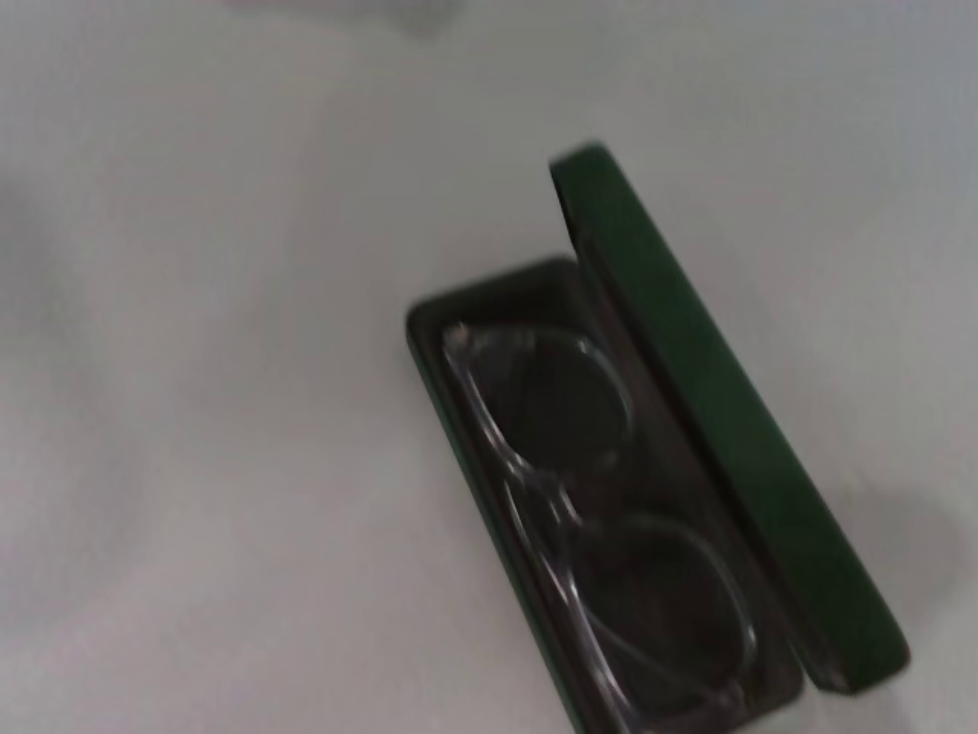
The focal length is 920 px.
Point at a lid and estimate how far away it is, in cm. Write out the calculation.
Location: (847, 638)
Edges: (570, 154), (873, 684)
Apparent size = √((873 − 570)² + (684 − 154)²) = 610 px
Physical size ≈ 15.1 cm
Depth = focal length × physical size / apparent size = 920 × 15.1 / 610 = 22.8 cm
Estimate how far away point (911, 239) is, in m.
0.35
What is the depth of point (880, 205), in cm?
35.6
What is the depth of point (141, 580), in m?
0.27
